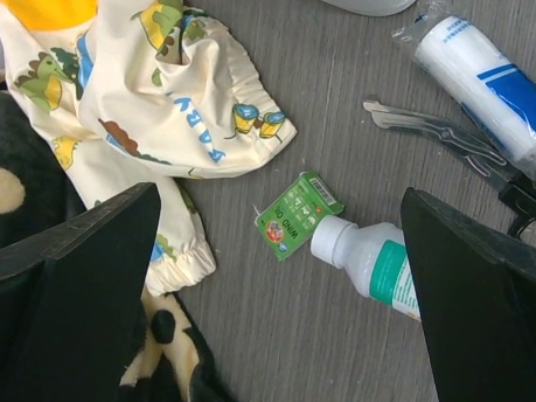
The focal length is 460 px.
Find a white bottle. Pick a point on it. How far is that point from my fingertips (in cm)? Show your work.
Where the fingertips would meet: pixel (278, 194), depth: about 14.9 cm
White bottle: pixel (371, 254), depth: about 25.6 cm
Ahead = object depth - fingertip depth = 25.6 - 14.9 = 10.7 cm
Right of the fingertips: about 5.1 cm
Down from the fingertips: about 4.6 cm
Total distance = sqrt(ahead^2 + right^2 + down^2) = sqrt(10.7^2 + 5.1^2 + 4.6^2) = 12.7 cm
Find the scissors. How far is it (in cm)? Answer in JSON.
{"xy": [535, 205], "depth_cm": 24.2}
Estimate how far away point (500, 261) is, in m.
0.086
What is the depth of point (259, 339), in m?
0.362
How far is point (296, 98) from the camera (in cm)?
32.7
